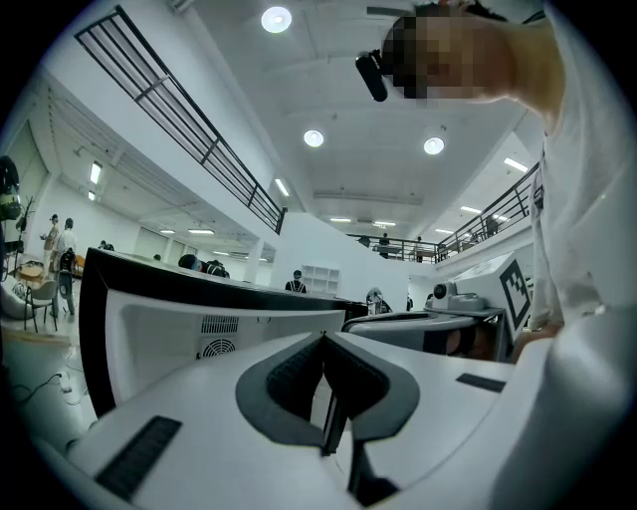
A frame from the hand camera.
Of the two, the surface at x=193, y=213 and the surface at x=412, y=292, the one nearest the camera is the surface at x=193, y=213.
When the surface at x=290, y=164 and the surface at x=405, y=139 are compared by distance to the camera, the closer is the surface at x=405, y=139.
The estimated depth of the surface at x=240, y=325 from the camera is 0.33 metres.
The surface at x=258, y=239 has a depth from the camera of 3.82 metres.
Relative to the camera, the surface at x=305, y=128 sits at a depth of 3.24 metres.
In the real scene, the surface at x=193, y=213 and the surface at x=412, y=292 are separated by 6.92 metres, point to point.
